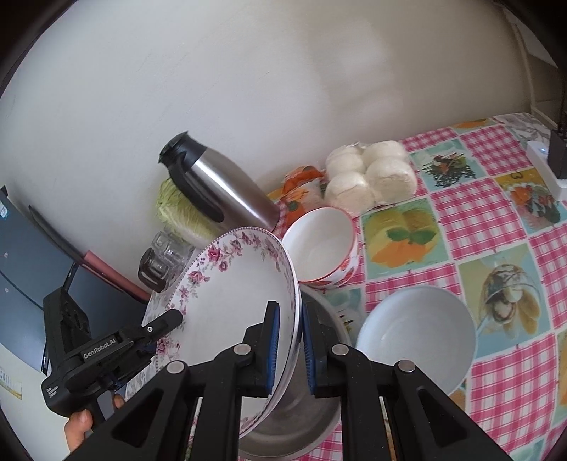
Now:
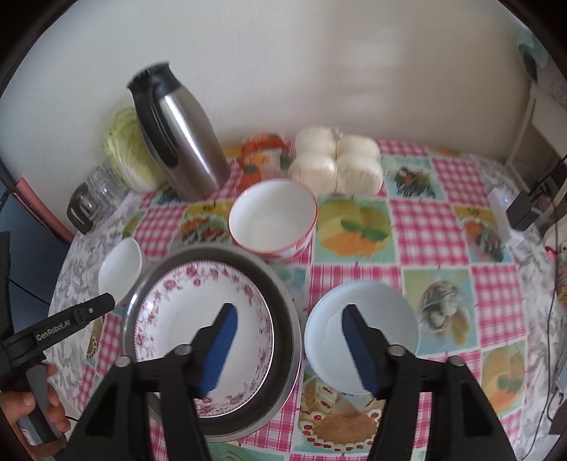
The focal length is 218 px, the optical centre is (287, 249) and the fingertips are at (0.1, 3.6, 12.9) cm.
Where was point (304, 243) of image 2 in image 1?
[351, 264]
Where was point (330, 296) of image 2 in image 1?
[378, 312]
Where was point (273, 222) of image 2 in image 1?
[321, 251]
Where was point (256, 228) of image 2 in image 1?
[307, 261]
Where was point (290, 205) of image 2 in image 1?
[332, 230]
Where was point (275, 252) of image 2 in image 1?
[323, 279]
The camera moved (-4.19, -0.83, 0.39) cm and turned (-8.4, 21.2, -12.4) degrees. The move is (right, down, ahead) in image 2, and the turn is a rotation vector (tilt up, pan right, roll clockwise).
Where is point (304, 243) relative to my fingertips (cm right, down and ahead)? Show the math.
Match in image 1: (351, 264)
Lens distortion: small
With the camera's turn undone = (351, 264) rotated by (8.4, -21.2, 12.4) degrees = (268, 236)
Parallax in x = 268 - 304 = -36 px
Pixels from centre = 268 - 287 = -19 px
Depth = (focal length * move right - pixels from centre * move ahead) / parallax = (218 * (-4.19) - (-19) * 0.39) / (-36) = (-913.42 - (-7.41)) / (-36) = -906.01 / (-36) = 25.2 cm
Right of the camera = (x - centre x) * depth / focal length = (304 - 287) * 25.2 / 218 = 2.0 cm
Down from the camera = (y - centre y) * depth / focal length = (243 - 249) * 25.2 / 218 = -0.7 cm
Offset = (right, down, depth) - fingertips = (2.0, -0.7, 25.2) - (0.1, 3.6, 12.9) = (1.9, -4.3, 12.3) cm
Between the fingers? no
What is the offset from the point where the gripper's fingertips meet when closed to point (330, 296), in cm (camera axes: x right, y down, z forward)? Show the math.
Match in image 1: (378, 312)
Lens distortion: too large to triangulate
Depth: about 21.1 cm
Right of the camera: about 4.3 cm
Down from the camera: about 4.7 cm
Offset = (right, down, depth) - fingertips = (4.3, 4.7, 21.1) - (0.1, 3.6, 12.9) = (4.2, 1.1, 8.2) cm
Between the fingers? no
